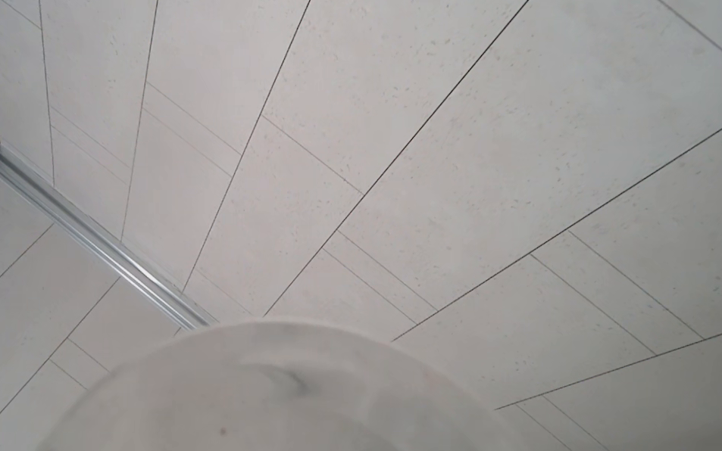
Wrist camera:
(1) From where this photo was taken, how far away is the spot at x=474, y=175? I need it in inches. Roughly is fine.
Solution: 16 in
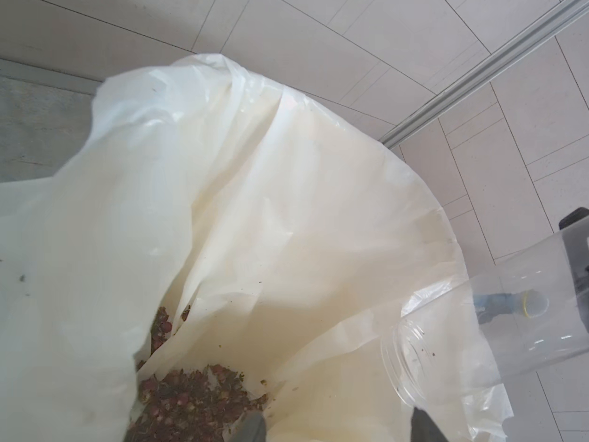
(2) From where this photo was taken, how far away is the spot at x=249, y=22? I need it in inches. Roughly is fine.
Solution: 18 in
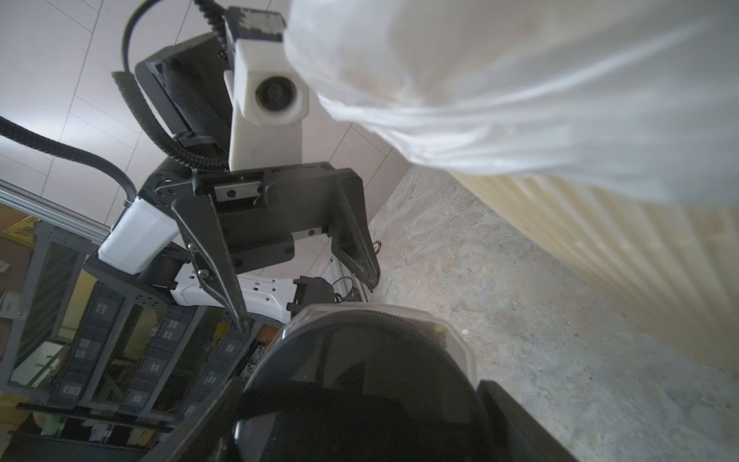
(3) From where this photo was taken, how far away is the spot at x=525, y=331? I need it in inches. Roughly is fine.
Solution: 11 in
